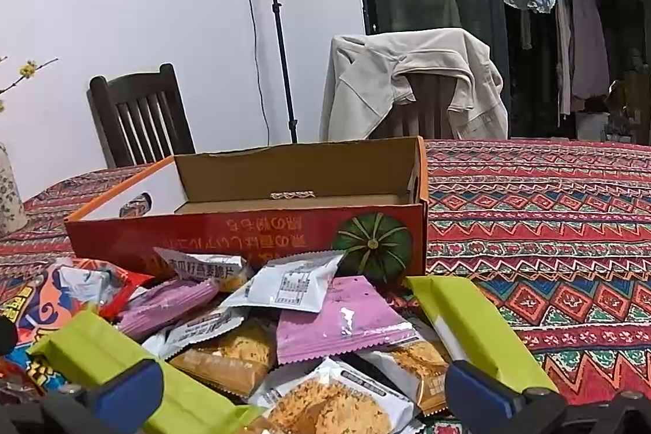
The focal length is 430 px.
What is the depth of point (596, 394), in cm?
19.3
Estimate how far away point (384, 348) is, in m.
0.235
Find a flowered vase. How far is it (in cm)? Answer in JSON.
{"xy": [2, 205], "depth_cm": 58.5}
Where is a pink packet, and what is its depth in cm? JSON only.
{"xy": [354, 318], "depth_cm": 24.0}
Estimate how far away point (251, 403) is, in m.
0.219
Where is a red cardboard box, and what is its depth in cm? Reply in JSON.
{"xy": [238, 197], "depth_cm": 55.9}
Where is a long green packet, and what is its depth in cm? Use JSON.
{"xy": [195, 422], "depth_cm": 18.7}
